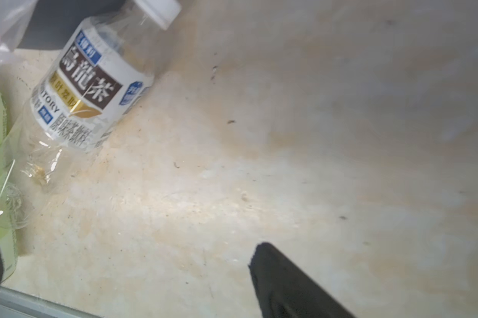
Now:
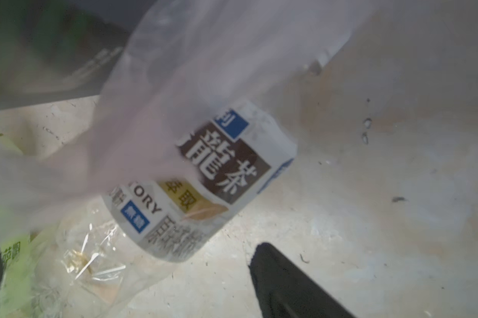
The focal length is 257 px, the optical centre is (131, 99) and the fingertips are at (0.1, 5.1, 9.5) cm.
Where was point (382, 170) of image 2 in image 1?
[222, 101]
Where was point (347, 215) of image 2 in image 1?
[202, 134]
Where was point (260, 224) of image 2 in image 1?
[151, 141]
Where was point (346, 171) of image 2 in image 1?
[202, 103]
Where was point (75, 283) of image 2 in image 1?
[31, 181]
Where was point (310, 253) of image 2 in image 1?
[180, 161]
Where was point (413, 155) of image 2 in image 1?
[241, 90]
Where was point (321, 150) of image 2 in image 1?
[187, 89]
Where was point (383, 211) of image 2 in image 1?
[222, 130]
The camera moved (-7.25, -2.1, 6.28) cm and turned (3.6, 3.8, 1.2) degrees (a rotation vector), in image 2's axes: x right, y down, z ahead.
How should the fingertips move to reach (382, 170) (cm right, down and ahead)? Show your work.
Same point in image 1: (222, 101)
Lens distortion: small
Without the rotation = (222, 101) rotated by (-3.6, -3.8, -1.2) degrees = (204, 115)
Parallax in x = 204 - 382 = -178 px
Pixels from centre = 204 - 131 = 73 px
Depth = (focal length × move right - pixels from centre × move ahead) / parallax = (257 × (-7.25) - 73 × 6.28) / (-178) = (-1863.25 - 458.44) / (-178) = -2321.69 / (-178) = 13.0 cm
Right of the camera ≈ 12.7 cm
Down from the camera ≈ 3.3 cm
Offset = (right, down, depth) - fingertips = (12.7, 3.3, 13.0) - (0.1, 5.1, 9.5) = (12.6, -1.8, 3.5) cm
Between the fingers? no
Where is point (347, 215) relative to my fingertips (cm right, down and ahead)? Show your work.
Same point in image 1: (202, 134)
Lens distortion: small
Without the rotation = (202, 134) rotated by (-3.6, -3.8, -1.2) degrees = (185, 149)
Parallax in x = 185 - 347 = -162 px
Pixels from centre = 185 - 131 = 54 px
Depth = (focal length × move right - pixels from centre × move ahead) / parallax = (257 × (-7.25) - 54 × 6.28) / (-162) = (-1863.25 - 339.12) / (-162) = -2202.37 / (-162) = 13.6 cm
Right of the camera ≈ 11.5 cm
Down from the camera ≈ 5.7 cm
Offset = (right, down, depth) - fingertips = (11.5, 5.7, 13.6) - (0.1, 5.1, 9.5) = (11.4, 0.6, 4.1) cm
Between the fingers? no
